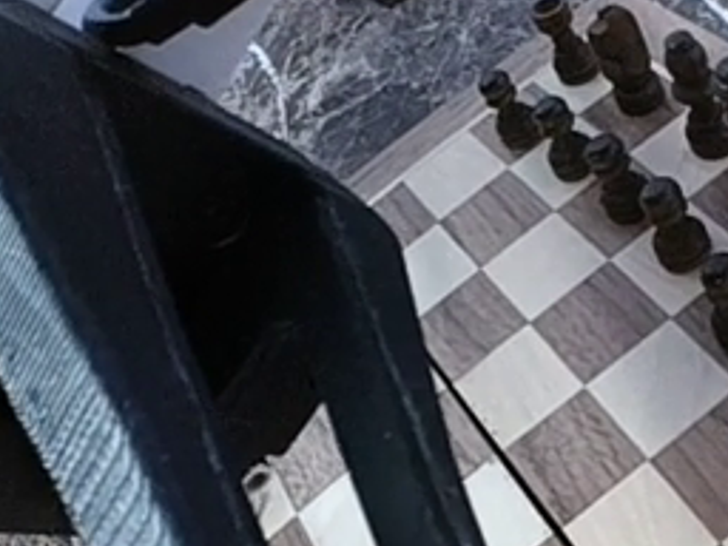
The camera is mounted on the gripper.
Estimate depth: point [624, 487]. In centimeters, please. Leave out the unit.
22.9
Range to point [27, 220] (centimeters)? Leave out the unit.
7.7
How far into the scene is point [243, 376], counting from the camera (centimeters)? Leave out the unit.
12.8
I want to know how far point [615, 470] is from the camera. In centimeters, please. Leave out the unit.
23.3
